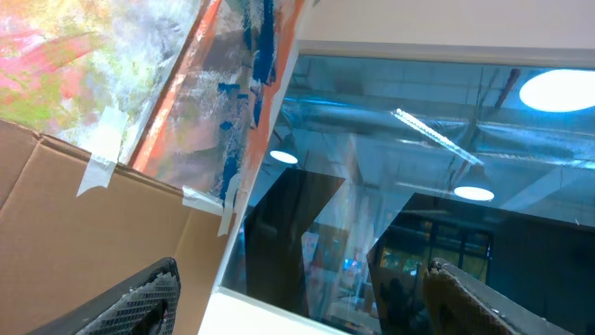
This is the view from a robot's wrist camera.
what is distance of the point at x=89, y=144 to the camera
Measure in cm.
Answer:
~50 centimeters
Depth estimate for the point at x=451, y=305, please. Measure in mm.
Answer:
~77 millimeters
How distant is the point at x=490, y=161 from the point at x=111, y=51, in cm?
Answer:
~95 centimeters
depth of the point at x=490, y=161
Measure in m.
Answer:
~0.85 meters
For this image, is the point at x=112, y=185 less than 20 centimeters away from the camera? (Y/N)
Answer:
N
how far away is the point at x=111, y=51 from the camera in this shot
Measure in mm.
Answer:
~512 millimeters
